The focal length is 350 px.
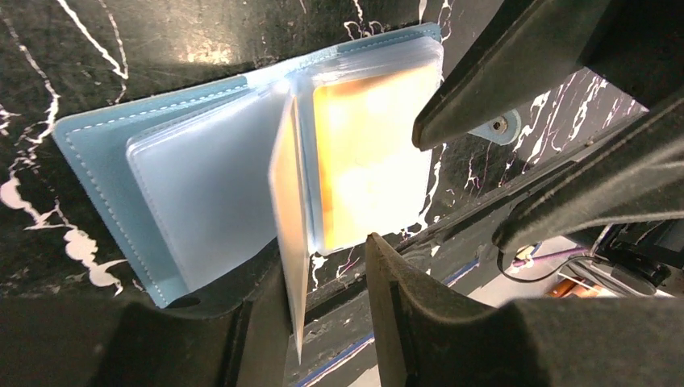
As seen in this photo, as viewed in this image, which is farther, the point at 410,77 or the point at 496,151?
the point at 496,151

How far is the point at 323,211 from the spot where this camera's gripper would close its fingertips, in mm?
19

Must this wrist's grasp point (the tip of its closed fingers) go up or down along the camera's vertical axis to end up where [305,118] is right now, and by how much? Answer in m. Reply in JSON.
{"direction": "up", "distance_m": 0.048}

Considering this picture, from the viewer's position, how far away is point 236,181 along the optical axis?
0.124 metres

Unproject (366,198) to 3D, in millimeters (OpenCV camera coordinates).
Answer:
(15, 1, 175)

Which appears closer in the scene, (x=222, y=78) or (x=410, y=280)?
(x=410, y=280)

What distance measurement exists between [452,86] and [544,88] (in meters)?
0.045

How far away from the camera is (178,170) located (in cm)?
11.0

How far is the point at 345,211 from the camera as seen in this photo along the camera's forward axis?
17.1 cm

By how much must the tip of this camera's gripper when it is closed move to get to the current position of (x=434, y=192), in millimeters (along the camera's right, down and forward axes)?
(72, -21, 98)

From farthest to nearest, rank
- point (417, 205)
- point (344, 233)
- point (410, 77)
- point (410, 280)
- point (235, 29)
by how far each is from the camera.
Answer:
point (417, 205) > point (344, 233) > point (410, 77) > point (235, 29) > point (410, 280)

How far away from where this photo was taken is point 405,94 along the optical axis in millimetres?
150

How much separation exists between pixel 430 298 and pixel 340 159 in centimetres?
8.7

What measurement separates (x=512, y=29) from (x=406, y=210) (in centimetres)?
11.7

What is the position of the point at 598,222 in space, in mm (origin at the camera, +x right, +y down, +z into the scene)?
(71, 7, 93)

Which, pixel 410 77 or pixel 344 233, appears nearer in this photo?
pixel 410 77

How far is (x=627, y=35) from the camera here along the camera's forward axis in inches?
4.55

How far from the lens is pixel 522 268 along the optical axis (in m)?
0.490

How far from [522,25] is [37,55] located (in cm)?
12.9

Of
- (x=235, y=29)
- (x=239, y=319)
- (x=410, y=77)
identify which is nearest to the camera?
(x=239, y=319)

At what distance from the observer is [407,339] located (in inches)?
2.53

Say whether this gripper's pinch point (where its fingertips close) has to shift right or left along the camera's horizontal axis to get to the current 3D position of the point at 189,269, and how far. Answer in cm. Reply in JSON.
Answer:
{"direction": "left", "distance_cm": 5.3}

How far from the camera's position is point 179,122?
11.0cm

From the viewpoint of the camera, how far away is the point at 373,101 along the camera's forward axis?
0.470 feet

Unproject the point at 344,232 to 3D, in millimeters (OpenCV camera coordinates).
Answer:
(4, 18, 180)

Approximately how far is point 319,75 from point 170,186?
0.212ft

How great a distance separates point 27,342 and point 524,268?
56.0cm
